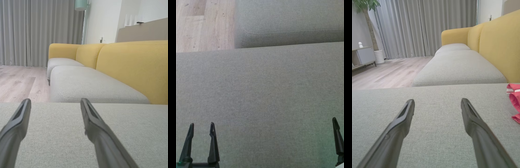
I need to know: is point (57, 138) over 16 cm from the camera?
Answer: yes
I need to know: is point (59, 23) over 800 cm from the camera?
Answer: no
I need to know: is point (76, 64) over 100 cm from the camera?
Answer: yes
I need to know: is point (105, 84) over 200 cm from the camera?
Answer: no
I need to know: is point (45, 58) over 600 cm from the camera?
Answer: no
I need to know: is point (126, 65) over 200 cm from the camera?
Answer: no
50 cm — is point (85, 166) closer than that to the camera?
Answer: yes
